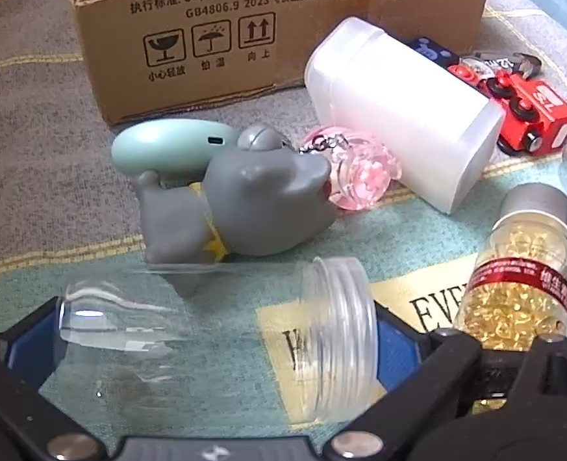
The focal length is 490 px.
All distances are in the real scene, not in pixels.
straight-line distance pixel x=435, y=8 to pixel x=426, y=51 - 3.0 centimeters
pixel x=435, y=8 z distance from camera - 26.4 centimeters
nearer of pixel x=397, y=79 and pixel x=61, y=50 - Pixel x=397, y=79
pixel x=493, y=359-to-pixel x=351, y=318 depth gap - 3.3 centimeters
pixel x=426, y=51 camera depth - 26.6 centimeters
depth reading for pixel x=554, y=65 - 32.4 centimeters
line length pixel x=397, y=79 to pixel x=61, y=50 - 22.3 centimeters
